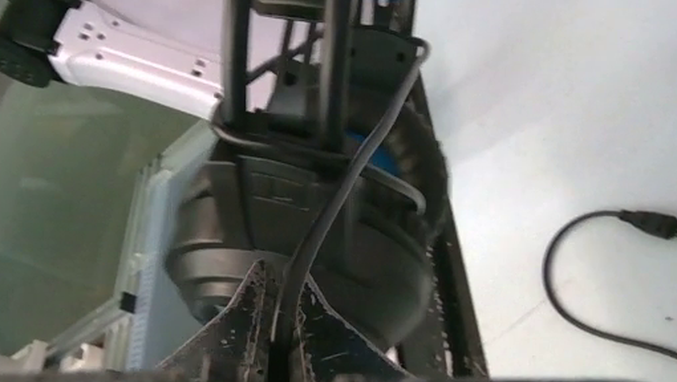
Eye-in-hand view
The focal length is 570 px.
The real-world distance between the spot at pixel (x=195, y=267) and the spot at pixel (x=59, y=210) is approximately 146 cm.
Of the spot at pixel (x=59, y=210) and the spot at pixel (x=629, y=350), the camera is closer to the spot at pixel (x=629, y=350).
In this photo, of the spot at pixel (x=25, y=315) and the spot at pixel (x=567, y=279), the one closer to the camera is the spot at pixel (x=567, y=279).
Depth-wise, the spot at pixel (x=440, y=254) exceeds the spot at pixel (x=595, y=365) by 12 cm.
From where the picture was taken, the spot at pixel (x=195, y=267) is about 19 cm away.
